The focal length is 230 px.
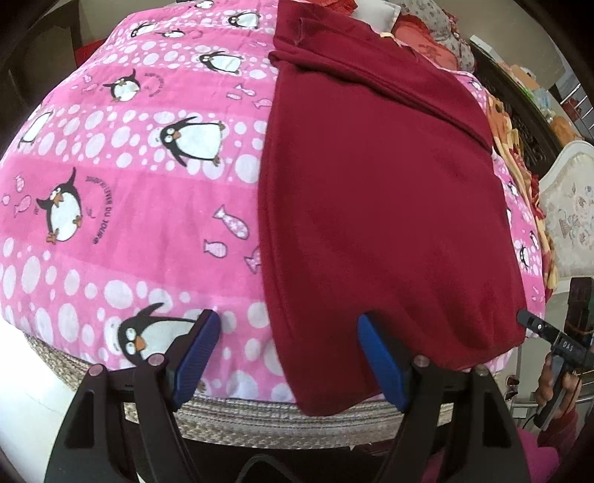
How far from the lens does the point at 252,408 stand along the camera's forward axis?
115 millimetres

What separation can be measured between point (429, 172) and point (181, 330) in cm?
24.0

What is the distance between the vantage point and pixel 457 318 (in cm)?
13.4

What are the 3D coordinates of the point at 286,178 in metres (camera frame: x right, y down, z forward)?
(0.000, -0.049, 0.141)

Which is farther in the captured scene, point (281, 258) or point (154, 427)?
point (281, 258)

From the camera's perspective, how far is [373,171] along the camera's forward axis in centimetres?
16.1

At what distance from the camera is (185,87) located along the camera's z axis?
0.152 meters

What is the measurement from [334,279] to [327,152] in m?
0.095

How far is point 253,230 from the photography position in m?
0.133

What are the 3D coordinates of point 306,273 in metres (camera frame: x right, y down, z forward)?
(0.010, 0.011, 0.125)

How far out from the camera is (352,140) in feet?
0.546

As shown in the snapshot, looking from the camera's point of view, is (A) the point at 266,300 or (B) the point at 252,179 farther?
(B) the point at 252,179

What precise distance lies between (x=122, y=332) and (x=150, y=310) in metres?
0.022

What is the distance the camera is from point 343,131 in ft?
0.550

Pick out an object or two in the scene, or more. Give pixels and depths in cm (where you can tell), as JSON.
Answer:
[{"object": "pink penguin blanket", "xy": [123, 193], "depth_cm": 11.4}, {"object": "orange patterned cloth", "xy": [500, 124]}, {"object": "dark red garment", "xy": [378, 200], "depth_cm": 15.3}]

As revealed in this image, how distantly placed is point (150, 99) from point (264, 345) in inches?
8.46

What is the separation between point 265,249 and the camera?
0.410 ft

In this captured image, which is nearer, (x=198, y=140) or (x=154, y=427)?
(x=154, y=427)
